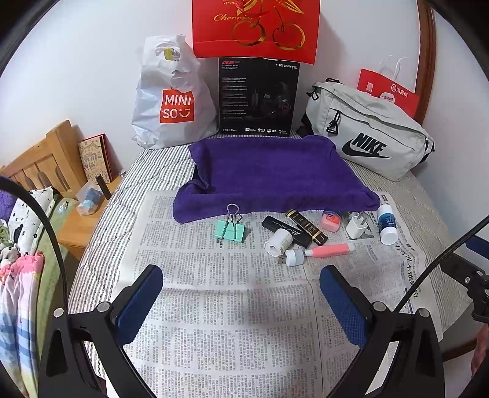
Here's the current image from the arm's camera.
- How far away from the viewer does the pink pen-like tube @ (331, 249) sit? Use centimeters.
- 25.5 cm
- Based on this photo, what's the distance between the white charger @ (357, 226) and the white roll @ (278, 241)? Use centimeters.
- 14.2 cm
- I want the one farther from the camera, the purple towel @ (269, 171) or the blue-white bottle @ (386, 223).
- the purple towel
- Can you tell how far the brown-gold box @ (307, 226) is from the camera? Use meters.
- 0.286 m
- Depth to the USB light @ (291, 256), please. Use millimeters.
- 239 mm
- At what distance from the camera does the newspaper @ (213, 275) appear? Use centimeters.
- 23.7 cm
